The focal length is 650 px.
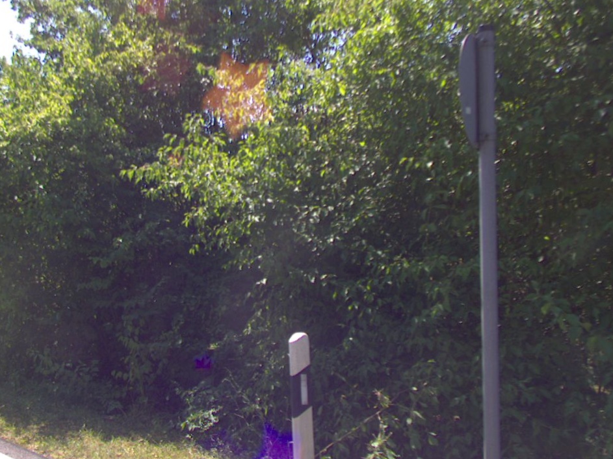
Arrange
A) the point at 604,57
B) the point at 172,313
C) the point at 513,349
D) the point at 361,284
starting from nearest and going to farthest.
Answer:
1. the point at 604,57
2. the point at 513,349
3. the point at 361,284
4. the point at 172,313

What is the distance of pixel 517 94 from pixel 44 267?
6423mm

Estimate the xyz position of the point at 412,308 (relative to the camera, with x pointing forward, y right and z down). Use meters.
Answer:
(5.02, 0.76, 0.57)

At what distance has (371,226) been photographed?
213 inches

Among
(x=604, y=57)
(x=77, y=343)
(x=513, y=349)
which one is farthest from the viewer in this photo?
(x=77, y=343)

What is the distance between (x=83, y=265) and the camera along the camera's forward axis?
8.32 meters

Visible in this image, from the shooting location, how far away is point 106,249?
7445 millimetres

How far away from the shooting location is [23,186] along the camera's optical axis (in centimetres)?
768

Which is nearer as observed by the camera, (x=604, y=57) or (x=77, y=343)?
(x=604, y=57)

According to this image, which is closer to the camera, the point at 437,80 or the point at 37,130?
the point at 437,80

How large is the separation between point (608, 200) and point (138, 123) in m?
5.51

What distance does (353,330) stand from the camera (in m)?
5.63

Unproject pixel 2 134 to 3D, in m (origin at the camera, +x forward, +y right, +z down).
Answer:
(7.57, -3.75, -1.17)

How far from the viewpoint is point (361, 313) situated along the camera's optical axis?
5.35m

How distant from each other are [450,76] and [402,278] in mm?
1603

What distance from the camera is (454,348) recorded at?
501 centimetres

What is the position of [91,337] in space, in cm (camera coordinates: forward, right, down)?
(896, -310, 153)

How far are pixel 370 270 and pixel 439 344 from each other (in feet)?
3.08

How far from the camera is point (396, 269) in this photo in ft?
16.7

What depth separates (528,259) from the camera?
4347 mm

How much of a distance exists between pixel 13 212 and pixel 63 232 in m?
1.52

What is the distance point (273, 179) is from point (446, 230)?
1.46 m

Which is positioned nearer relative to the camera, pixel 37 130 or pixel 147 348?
pixel 37 130
